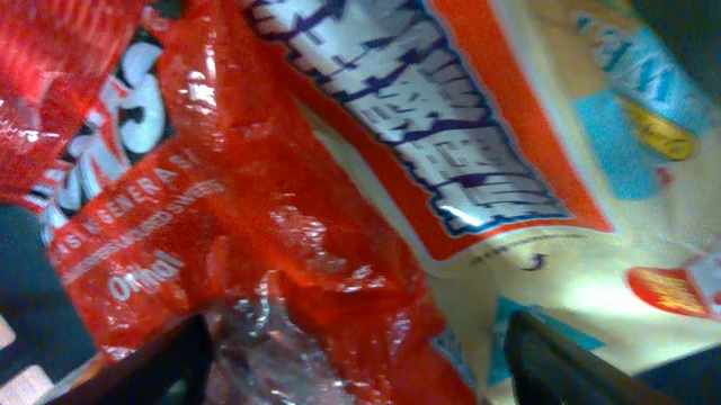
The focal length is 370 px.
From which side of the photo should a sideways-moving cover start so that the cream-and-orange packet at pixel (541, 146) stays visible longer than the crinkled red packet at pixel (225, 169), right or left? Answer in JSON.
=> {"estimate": "left"}
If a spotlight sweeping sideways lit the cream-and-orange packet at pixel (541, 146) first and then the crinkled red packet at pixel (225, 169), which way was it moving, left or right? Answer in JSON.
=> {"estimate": "left"}
